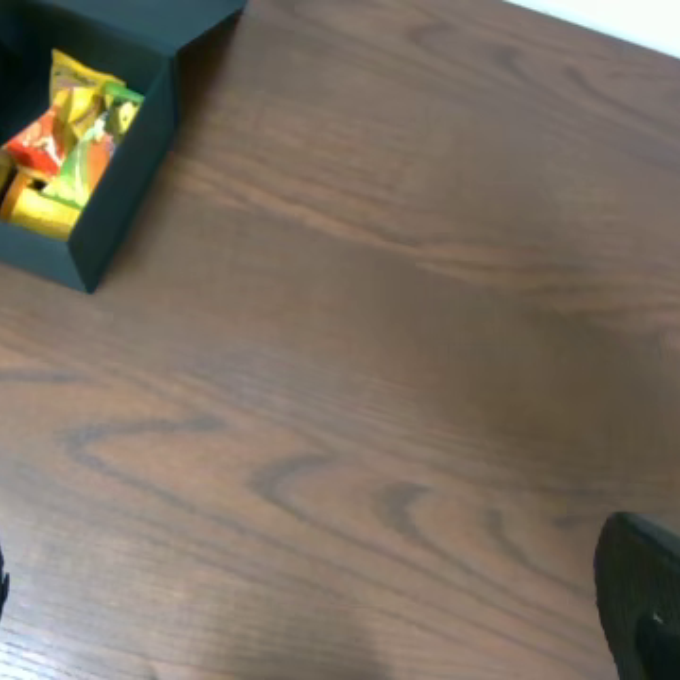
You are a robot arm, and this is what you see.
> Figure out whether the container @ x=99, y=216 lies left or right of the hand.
left
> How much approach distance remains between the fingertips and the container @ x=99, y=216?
roughly 14.0 inches
